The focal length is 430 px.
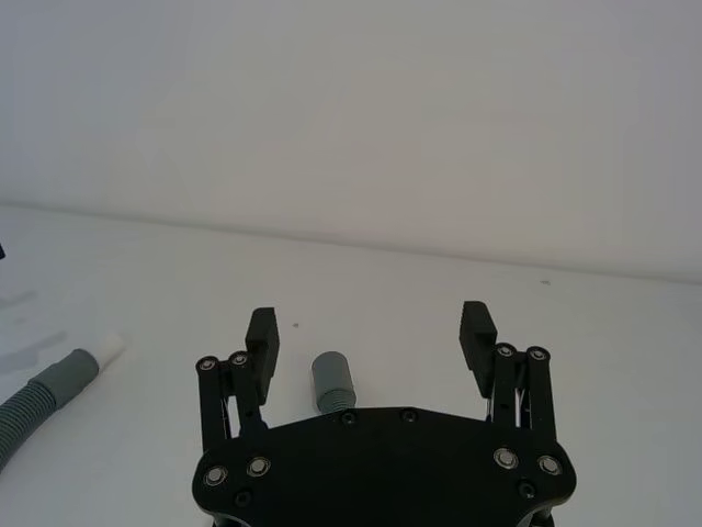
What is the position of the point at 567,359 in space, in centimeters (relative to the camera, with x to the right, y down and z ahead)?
(17.4, 7.8, 34.7)

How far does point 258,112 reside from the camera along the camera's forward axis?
441mm

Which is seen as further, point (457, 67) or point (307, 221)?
point (307, 221)

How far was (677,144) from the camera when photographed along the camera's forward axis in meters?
0.382

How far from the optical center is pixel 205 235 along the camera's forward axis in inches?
19.66

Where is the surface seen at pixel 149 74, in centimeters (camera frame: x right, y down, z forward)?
(-21.1, -19.6, 44.3)

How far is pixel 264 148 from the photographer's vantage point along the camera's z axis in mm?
461

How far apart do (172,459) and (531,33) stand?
0.416m

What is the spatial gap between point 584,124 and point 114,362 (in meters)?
0.444

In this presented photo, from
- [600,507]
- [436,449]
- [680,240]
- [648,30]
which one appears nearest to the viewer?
[436,449]

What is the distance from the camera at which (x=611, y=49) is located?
35.1 cm

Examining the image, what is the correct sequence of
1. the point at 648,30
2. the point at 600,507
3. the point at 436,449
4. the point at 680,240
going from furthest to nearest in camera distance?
the point at 680,240 > the point at 648,30 > the point at 600,507 > the point at 436,449

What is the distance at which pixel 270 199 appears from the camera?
494 millimetres

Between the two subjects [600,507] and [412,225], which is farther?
[412,225]

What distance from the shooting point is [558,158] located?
0.407 meters

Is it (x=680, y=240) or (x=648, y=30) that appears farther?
(x=680, y=240)

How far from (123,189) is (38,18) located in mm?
187

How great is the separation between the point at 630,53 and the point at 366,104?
0.737ft

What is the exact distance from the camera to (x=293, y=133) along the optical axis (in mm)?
445

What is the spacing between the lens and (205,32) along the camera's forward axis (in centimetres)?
40.9

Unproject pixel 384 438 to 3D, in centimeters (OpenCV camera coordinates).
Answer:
(0.8, 4.5, 10.9)

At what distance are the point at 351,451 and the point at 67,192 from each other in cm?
59.1

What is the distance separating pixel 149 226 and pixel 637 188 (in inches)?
20.92
